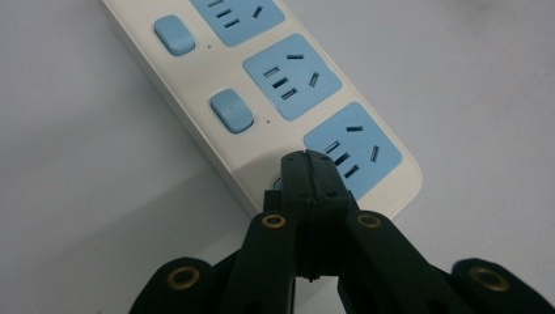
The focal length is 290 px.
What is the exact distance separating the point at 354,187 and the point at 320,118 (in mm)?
32

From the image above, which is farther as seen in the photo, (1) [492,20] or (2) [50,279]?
(1) [492,20]

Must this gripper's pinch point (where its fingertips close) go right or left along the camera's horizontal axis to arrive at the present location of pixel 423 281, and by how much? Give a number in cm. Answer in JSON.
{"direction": "right", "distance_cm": 1.7}

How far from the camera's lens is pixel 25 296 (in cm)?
11.2

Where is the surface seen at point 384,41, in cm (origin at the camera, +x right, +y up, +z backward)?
(6.9, 7.5, -18.3)

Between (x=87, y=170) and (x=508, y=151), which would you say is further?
(x=508, y=151)

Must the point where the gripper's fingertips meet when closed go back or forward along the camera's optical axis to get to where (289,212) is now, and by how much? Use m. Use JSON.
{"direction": "back", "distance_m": 0.036}

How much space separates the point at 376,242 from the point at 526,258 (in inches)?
6.16

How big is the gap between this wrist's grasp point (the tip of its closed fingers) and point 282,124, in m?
0.023

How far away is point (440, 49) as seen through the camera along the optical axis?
190 millimetres

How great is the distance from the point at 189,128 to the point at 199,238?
1.93 inches

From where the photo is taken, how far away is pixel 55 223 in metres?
0.119

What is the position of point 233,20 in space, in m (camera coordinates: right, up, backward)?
(-0.020, 0.062, -0.127)

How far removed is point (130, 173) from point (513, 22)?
28.0 centimetres

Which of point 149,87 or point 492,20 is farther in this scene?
point 492,20

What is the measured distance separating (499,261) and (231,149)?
6.25 inches

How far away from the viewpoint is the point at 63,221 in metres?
0.119

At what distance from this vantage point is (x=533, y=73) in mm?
200

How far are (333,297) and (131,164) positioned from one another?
0.113 m

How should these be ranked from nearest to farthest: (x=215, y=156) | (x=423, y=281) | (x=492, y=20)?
(x=423, y=281) → (x=215, y=156) → (x=492, y=20)

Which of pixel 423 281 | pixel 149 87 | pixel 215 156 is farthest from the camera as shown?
pixel 149 87

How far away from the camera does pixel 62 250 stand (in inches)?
4.61

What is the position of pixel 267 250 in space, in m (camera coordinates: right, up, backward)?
(-0.002, -0.020, -0.061)

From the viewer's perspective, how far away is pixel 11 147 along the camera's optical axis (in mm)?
123

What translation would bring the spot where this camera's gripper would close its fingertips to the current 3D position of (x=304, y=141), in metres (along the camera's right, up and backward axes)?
(0.001, 0.014, -0.004)

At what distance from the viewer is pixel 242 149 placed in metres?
0.112

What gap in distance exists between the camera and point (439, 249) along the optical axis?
0.494 ft
